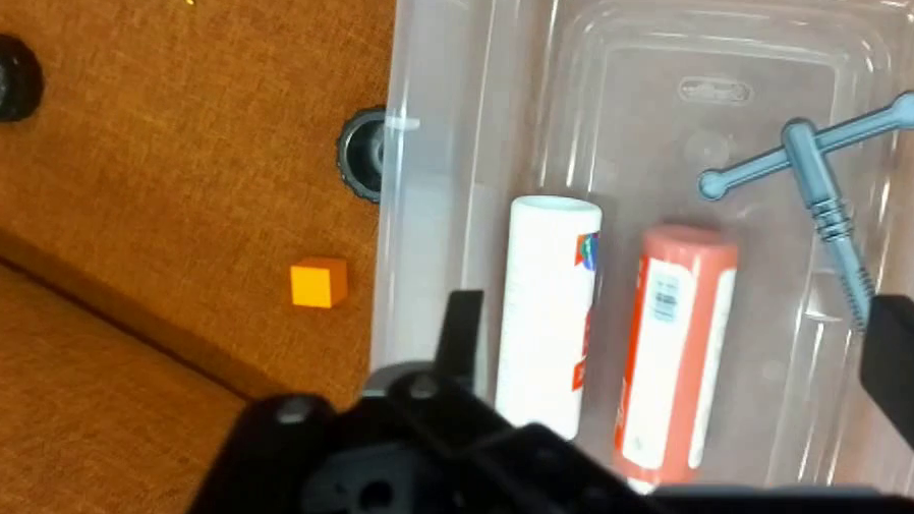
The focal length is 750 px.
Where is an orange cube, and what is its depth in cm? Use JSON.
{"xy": [318, 282], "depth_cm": 48.1}
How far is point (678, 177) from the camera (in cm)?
45.2
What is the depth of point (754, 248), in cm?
44.9
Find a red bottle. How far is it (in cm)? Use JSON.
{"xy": [673, 353], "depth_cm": 42.9}
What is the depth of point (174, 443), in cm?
45.4
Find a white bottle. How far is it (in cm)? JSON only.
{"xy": [546, 321], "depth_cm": 43.2}
